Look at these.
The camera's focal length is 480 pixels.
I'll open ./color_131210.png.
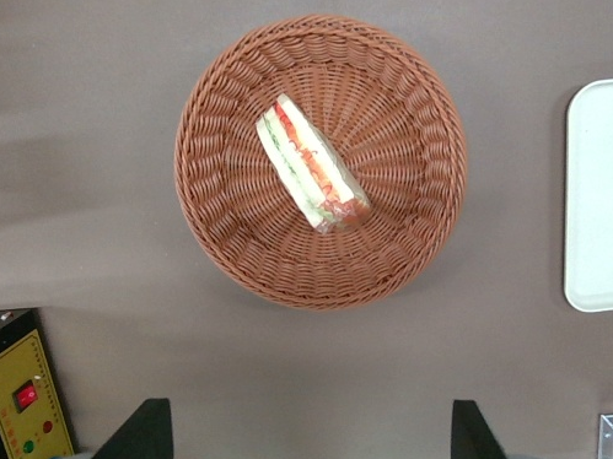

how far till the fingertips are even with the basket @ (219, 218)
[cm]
Estimated 36.3 centimeters.
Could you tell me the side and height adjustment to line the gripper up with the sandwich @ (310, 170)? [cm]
Move 2.2 centimeters to the left and 8.3 centimeters up to align with the sandwich @ (310, 170).
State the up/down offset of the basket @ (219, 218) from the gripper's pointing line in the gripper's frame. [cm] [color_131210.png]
3.2 centimeters up.
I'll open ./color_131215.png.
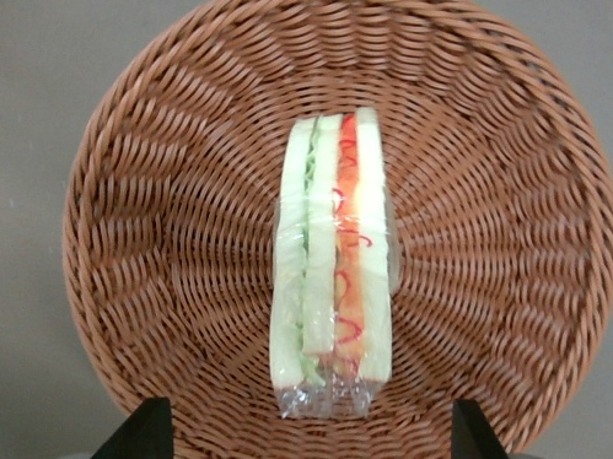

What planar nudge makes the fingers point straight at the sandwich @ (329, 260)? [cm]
Move 0.3 centimeters to the right and 4.2 centimeters up to align with the sandwich @ (329, 260).
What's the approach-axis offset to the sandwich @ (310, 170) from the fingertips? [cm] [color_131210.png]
28.4 centimeters from the fingertips.
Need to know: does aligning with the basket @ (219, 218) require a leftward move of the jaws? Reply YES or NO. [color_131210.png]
YES.
